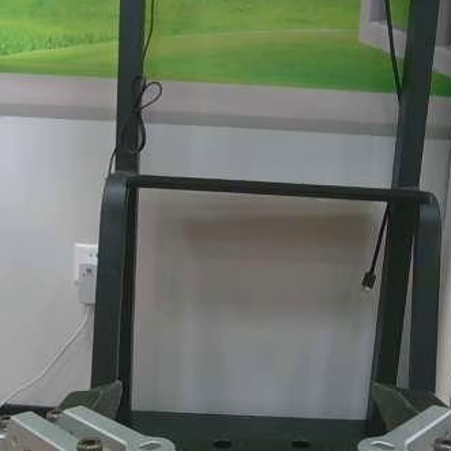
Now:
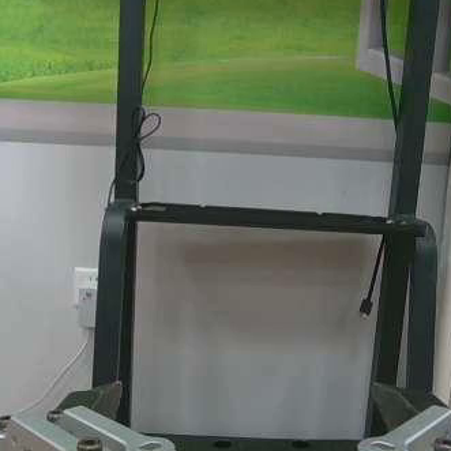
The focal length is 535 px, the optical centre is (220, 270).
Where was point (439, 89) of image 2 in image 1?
[442, 62]
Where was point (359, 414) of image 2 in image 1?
[361, 391]
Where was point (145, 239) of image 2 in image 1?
[146, 209]
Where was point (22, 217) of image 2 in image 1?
[22, 192]
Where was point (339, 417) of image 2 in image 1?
[341, 395]
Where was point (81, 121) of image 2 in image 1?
[81, 95]
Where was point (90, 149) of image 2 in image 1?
[91, 123]
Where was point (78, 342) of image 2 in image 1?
[77, 319]
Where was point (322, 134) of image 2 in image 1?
[324, 108]
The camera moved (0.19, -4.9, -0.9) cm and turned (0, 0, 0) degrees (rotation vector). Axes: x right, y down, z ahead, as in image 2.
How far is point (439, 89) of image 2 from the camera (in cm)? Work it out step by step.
In image 1: (442, 62)
Lens distortion: small
Corrected for the turn = (442, 62) rotated by (0, 0, 0) degrees = (442, 62)
Parallax in y = 62 - 89 = -27 px
Pixels from centre = 62 - 270 = -208 px
Depth = (focal length * move down - pixels from centre * move ahead) / parallax = (535 * (-4.9) - (-208) * (-0.9)) / (-27) = (-2621.5 - 187.2) / (-27) = -2808.7 / (-27) = 104.0 cm
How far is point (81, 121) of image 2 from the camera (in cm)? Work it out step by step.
In image 1: (81, 95)
Lens distortion: small
Corrected for the turn = (81, 95) rotated by (0, 0, 0) degrees = (81, 95)
Parallax in y = 95 - 121 = -26 px
Pixels from centre = 95 - 270 = -175 px
Depth = (focal length * move down - pixels from centre * move ahead) / parallax = (535 * (-4.9) - (-175) * (-0.9)) / (-26) = (-2621.5 - 157.5) / (-26) = -2779 / (-26) = 106.9 cm
